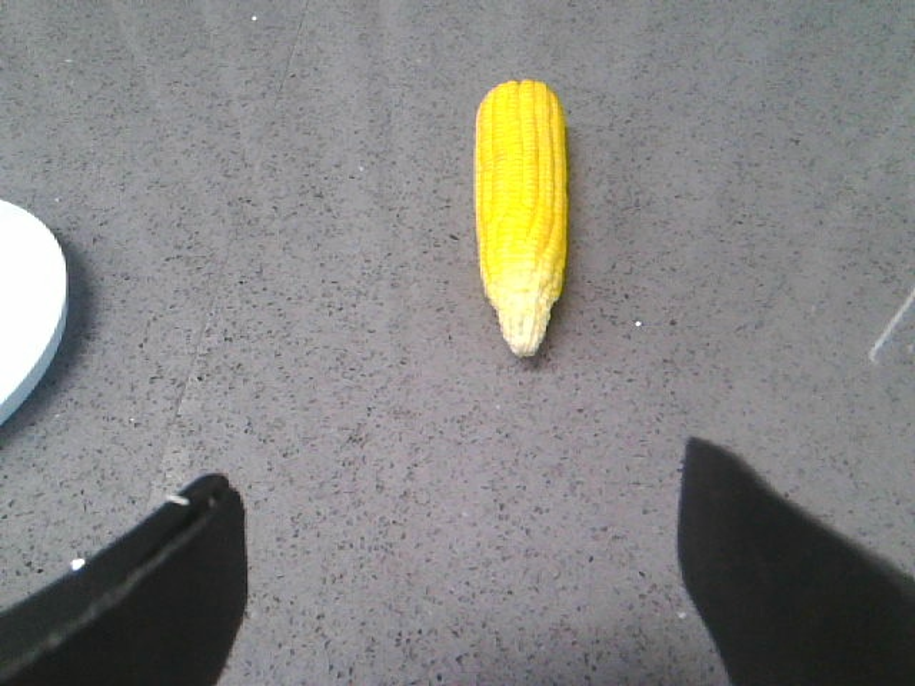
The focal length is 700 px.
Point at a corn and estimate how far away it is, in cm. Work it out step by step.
Location: (521, 200)
Opposite edges: (475, 218), (568, 218)
Size in the image = 568 - 475 = 93 px
True size: about 4.7 cm
Distance from the camera = focal length * true size / size in the image = 700 * 4.7 / 93 = 35.4 cm
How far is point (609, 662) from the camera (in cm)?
26.1
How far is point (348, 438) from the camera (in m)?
0.318
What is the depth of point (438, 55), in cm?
50.3
